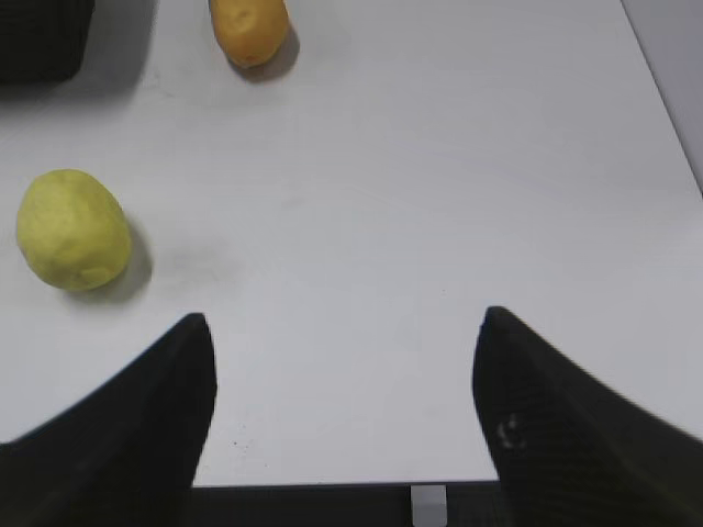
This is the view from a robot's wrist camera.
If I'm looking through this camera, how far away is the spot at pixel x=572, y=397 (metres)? around 0.083 metres
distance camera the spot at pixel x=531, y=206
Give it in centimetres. around 39.2 centimetres
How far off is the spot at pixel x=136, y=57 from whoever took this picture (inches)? around 18.6 inches
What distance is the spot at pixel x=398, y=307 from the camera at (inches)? around 13.9 inches
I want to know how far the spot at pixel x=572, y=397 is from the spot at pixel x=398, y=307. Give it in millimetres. around 271 millimetres
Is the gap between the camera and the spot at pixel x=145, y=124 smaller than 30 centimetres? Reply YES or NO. NO
